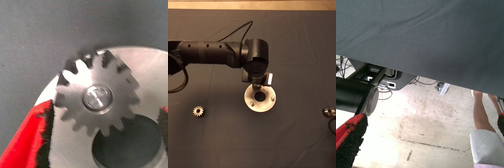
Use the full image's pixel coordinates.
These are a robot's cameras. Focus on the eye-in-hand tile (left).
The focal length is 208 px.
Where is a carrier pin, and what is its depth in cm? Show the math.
Position in the image: (98, 96)
Endpoints: (83, 96), (111, 101)
Span in the image = √((111 - 83)² + (101 - 96)²) = 28 px
True span ≈ 1.3 cm
Distance = focal length · true span / span in the image = 208 · 1.3 / 28 = 9.7 cm
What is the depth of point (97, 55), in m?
0.093
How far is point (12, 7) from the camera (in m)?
0.118
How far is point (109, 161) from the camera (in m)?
0.144
